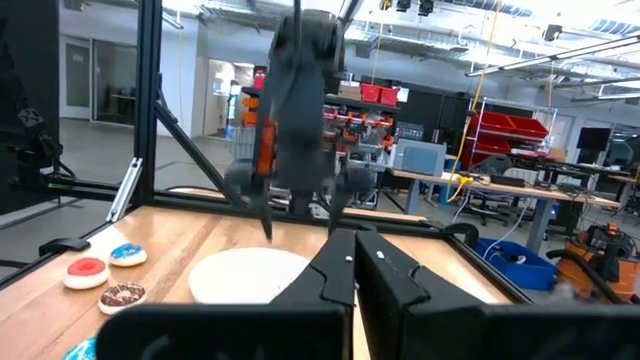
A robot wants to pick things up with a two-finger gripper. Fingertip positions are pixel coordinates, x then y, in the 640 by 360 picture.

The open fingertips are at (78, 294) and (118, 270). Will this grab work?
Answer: No

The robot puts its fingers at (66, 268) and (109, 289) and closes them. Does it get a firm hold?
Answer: Yes

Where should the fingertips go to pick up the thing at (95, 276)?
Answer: [[53, 284], [118, 274]]

